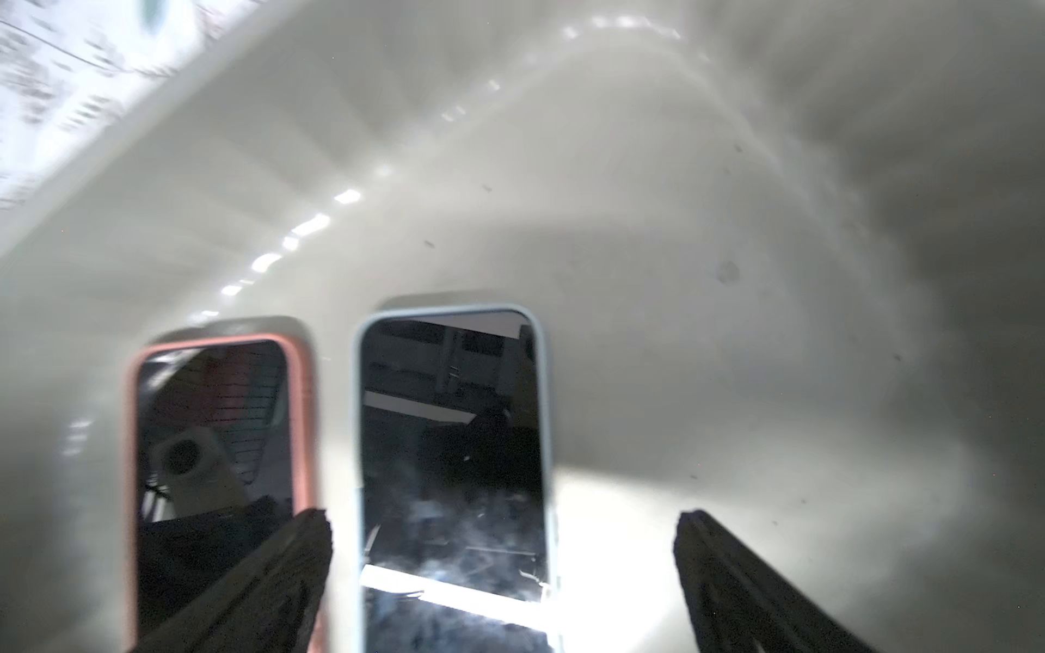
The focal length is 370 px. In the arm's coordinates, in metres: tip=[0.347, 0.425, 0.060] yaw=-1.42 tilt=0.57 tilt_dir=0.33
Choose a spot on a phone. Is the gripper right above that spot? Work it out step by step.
Phone: pixel (459, 577)
Spot straight below the gripper: (525, 479)
Offset right in the image ≈ -0.025 m
Offset up in the image ≈ -0.036 m
Image right, in the arm's axes = (cos(yaw), sin(yaw)) = (cos(-1.42), sin(-1.42)) = (0.150, -0.989)
Image up, in the arm's axes = (-sin(yaw), cos(yaw)) = (0.989, 0.150)
Move = offset right × image right + offset up × image up = -0.025 × (0.150, -0.989) + (-0.036) × (0.989, 0.150) = (-0.039, 0.019) m
Target = tip + move = (0.347, 0.425) + (-0.039, 0.019) = (0.308, 0.444) m
Length of the move = √((-0.039)² + 0.019²) = 0.043 m
Lined up (within 0.02 m)? 0.043 ≥ 0.02, so no
